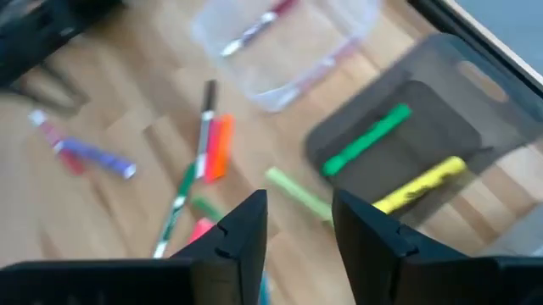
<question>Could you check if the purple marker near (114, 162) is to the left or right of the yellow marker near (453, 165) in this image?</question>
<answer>left</answer>
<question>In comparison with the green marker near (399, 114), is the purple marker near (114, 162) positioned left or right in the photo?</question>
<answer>left</answer>
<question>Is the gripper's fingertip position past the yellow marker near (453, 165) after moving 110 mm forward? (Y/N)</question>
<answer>N</answer>
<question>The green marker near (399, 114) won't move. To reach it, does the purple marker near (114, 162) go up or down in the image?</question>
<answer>up</answer>
